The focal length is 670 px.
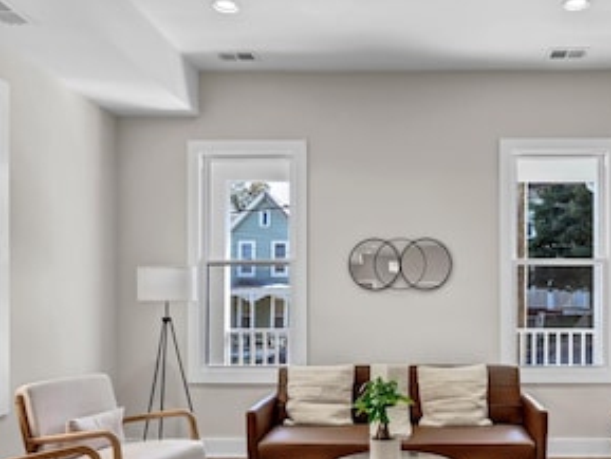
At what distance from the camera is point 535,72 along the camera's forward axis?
5240 millimetres

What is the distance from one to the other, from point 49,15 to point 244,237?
7.48ft

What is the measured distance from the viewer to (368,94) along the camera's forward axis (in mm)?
5469

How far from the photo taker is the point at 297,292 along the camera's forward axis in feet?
17.6

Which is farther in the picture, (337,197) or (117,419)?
(337,197)

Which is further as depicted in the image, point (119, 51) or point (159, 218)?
point (159, 218)

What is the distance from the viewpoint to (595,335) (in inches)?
200

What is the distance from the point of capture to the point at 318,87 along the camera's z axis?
18.2 ft

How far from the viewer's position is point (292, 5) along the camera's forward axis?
4.31m

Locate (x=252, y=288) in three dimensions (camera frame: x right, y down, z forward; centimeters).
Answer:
(-41, 50, 560)

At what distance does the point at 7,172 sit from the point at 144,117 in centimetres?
160

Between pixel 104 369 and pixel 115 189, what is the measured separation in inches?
56.8

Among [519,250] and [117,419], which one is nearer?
[117,419]

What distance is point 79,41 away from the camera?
4.22m

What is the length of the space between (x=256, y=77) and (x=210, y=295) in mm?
1798

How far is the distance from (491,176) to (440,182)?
407mm

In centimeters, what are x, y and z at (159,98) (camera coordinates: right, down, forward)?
(-103, -94, 525)

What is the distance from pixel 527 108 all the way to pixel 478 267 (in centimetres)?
132

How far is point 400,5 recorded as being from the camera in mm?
4213

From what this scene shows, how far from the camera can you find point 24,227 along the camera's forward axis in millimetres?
4539

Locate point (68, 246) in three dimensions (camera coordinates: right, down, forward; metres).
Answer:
(-1.63, 0.14, 5.02)
